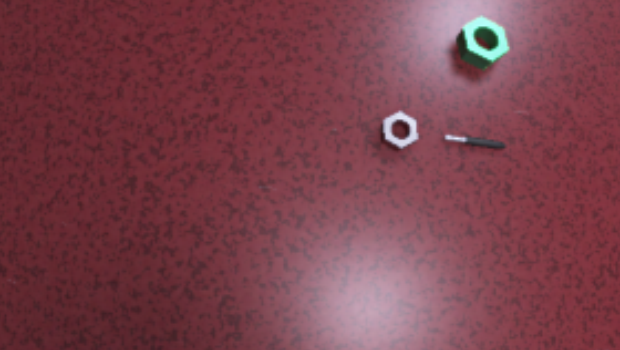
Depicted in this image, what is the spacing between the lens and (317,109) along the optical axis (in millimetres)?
371

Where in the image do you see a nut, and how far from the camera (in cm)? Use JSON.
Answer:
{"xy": [399, 122], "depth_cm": 36.6}

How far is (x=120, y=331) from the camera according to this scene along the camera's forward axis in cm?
32.4

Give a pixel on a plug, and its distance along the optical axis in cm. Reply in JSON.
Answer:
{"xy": [477, 142], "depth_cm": 36.5}

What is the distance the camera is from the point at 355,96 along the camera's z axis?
14.76 inches

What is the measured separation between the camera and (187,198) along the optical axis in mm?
349

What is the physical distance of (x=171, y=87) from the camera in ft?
1.209

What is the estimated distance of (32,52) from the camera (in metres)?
0.371

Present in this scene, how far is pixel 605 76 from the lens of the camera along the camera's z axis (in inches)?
15.73

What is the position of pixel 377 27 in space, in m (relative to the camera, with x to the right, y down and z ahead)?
(0.056, -0.129, 0.391)

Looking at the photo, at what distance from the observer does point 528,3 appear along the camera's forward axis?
1.349 ft
